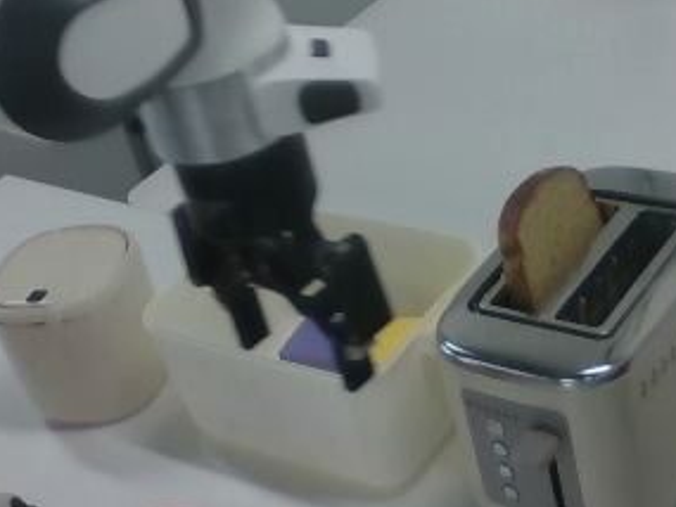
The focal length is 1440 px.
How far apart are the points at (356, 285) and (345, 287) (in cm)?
1.0
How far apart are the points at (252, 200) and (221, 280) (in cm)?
10.0
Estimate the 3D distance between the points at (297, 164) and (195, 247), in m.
0.119
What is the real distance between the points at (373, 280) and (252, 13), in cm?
16.5
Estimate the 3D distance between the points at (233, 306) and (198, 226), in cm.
10.0
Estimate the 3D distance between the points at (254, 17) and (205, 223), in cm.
12.3
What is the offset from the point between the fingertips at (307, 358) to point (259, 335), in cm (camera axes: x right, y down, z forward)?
-3.1, -1.3, 2.8
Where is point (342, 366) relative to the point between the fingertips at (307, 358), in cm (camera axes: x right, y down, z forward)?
2.2, 0.0, -4.8
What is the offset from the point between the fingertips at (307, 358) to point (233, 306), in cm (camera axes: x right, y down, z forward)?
-4.5, -3.2, 0.5
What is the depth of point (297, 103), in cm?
74.2
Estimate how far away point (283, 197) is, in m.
0.777
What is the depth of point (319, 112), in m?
0.747
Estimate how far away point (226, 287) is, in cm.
85.5
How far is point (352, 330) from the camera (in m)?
0.797
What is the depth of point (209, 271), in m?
0.884
